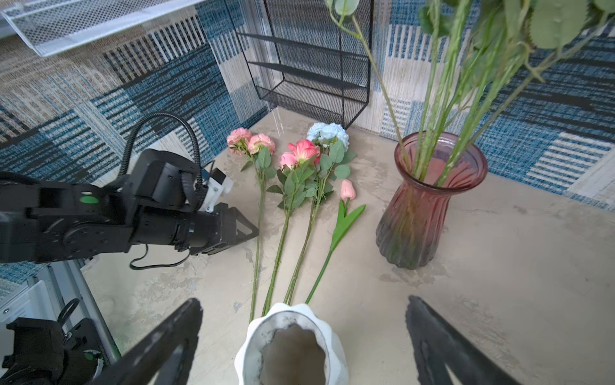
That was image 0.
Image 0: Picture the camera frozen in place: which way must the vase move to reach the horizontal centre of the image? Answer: left
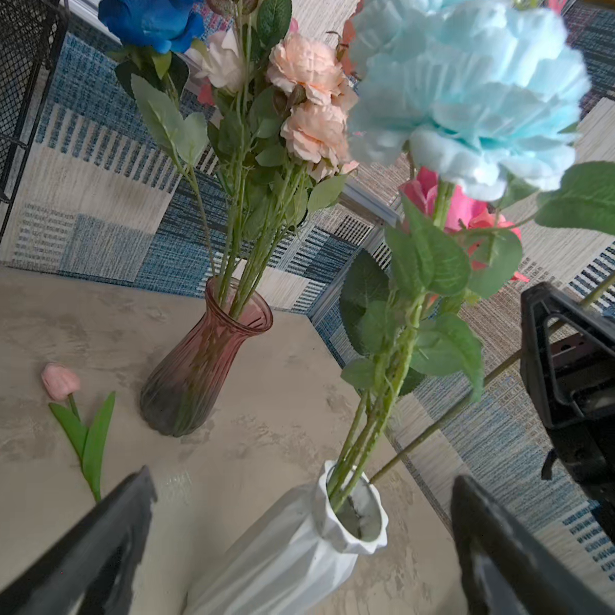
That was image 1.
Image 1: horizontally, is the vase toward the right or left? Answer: left
